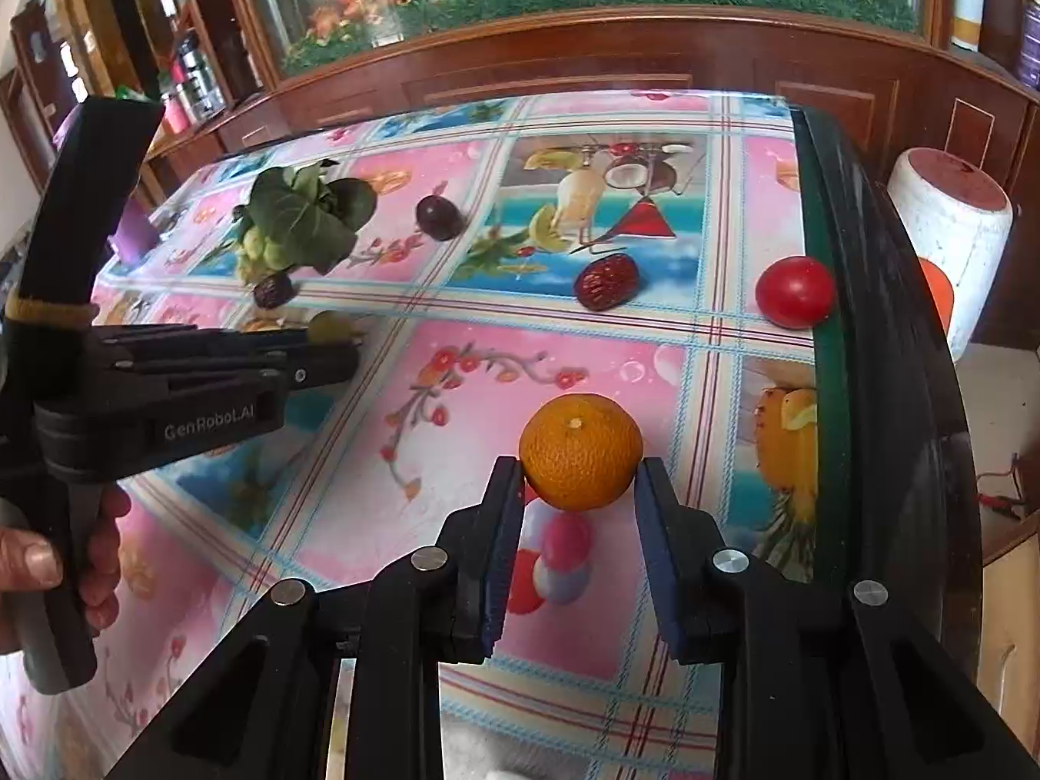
Input: Reading the picture as a north-up map, is the orange @ (x=579, y=446) further south than the small red fruit @ (x=797, y=294)?
Output: yes
Input: If a grayscale depth render shows close things white and distant things black, which would be blacker, the orange @ (x=579, y=446) or the dark fruit @ (x=609, y=280)?
Output: the dark fruit
Input: With the camera turned upside down around its lens axis, which side of the small red fruit @ (x=797, y=294) would the orange @ (x=579, y=446) be on, right or left?
Output: right
Input: Filling the blank in 'the orange @ (x=579, y=446) is to the ___ of the small red fruit @ (x=797, y=294)', which word makes it true, left or right?
Output: left
Input: Suppose a haze effect is added that grows stronger toward the top of the picture; which of the orange @ (x=579, y=446) or the dark fruit @ (x=609, y=280) looks hazier?
Output: the dark fruit
Input: If someone wrongly assumed the dark fruit @ (x=609, y=280) and the orange @ (x=579, y=446) were equally far from the camera, would they overestimate or underestimate how big the orange @ (x=579, y=446) is compared with the dark fruit @ (x=609, y=280)?
Output: overestimate
